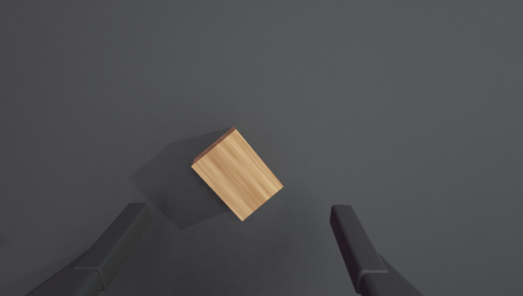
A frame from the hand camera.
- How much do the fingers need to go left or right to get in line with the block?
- left by 0.4 centimetres
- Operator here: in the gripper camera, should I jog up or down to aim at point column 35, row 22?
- up
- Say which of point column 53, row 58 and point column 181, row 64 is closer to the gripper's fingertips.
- point column 181, row 64
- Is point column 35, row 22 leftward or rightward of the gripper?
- left
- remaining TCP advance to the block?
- about 3.0 centimetres
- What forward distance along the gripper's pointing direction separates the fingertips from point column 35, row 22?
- about 4.9 centimetres
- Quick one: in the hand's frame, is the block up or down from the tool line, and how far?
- up by 0.3 centimetres
